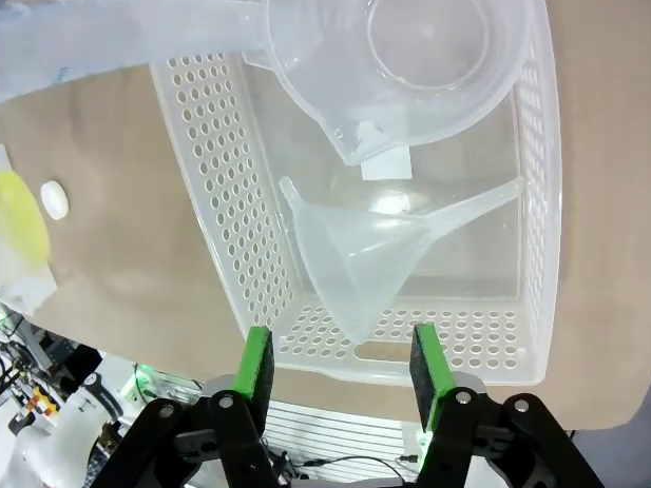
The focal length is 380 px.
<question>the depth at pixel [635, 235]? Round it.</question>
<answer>8 in.</answer>
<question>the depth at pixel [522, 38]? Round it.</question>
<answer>7 in.</answer>
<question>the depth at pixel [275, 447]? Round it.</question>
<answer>31 in.</answer>
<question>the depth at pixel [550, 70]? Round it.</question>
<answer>5 in.</answer>
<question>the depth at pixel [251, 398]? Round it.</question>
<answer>4 in.</answer>
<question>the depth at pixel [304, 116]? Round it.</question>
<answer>10 in.</answer>
